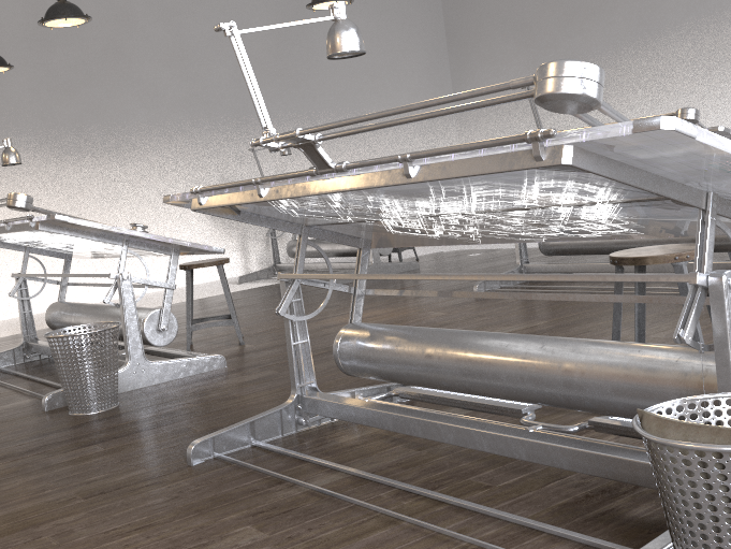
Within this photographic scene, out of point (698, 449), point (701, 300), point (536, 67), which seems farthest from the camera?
point (536, 67)

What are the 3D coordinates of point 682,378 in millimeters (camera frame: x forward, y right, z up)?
(2309, 747, -245)

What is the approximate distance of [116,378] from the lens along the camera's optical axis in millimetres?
4300

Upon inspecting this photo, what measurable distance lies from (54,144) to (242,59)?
24.9 ft

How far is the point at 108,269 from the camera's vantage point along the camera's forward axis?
32.2 feet

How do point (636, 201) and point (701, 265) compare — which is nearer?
point (701, 265)

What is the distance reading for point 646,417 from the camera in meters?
1.72

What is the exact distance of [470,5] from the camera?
12207 mm

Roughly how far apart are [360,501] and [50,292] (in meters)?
7.58

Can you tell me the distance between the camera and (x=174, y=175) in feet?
33.7

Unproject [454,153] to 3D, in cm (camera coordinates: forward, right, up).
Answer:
(208, 19, 26)

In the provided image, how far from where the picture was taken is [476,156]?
204cm

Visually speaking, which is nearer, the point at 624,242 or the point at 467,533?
the point at 467,533

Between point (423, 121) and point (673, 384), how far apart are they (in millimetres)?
10344

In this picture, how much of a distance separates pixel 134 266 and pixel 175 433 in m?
6.60

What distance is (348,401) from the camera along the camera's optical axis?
3.25 m

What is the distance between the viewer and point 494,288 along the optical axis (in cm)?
676

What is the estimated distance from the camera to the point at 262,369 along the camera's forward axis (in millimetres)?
4811

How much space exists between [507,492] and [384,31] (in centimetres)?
1015

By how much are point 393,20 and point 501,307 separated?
282 inches

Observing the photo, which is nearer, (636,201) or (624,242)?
(636,201)

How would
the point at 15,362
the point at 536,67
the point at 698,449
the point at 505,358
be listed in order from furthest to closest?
the point at 536,67
the point at 15,362
the point at 505,358
the point at 698,449

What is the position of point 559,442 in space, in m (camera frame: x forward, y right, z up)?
(2.50, 0.50, -0.43)
